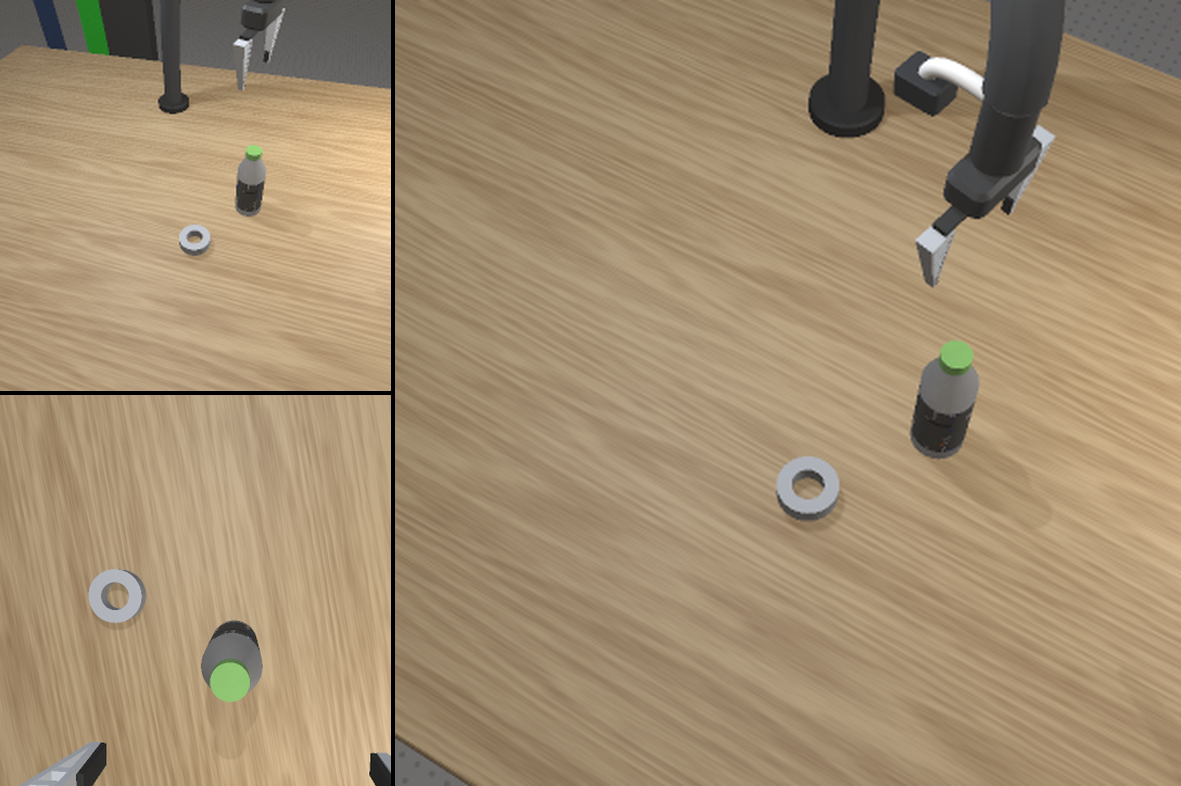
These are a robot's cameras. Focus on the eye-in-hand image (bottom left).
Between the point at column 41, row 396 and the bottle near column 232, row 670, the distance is 39.2 cm.
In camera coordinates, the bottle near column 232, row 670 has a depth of 26.7 cm.
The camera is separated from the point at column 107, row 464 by 43.3 cm.
